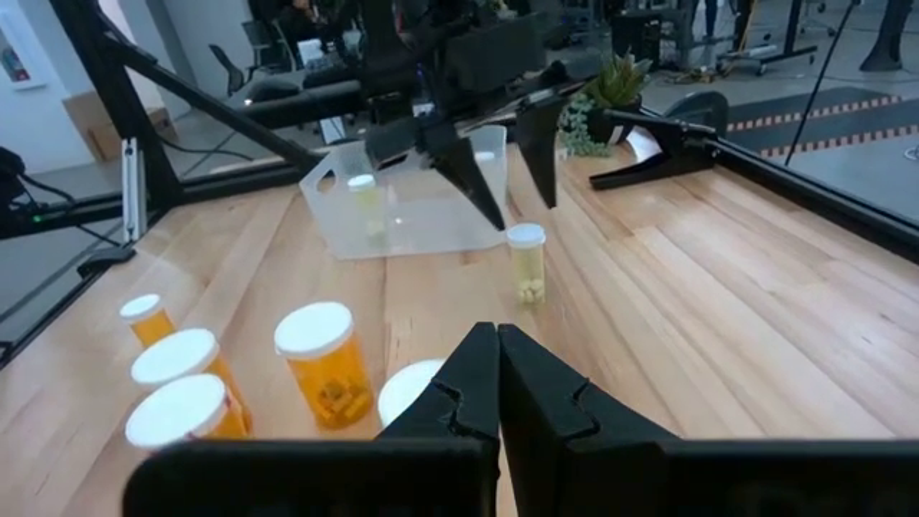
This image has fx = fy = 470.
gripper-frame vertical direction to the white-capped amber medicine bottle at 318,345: Down.
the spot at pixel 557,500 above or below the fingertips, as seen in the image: Below.
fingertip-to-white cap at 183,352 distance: 228 mm.
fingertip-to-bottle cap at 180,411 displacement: Left by 144 mm, then down by 90 mm, then forward by 86 mm.
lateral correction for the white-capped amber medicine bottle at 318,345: Left by 86 mm.
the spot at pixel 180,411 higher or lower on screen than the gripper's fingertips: Lower.
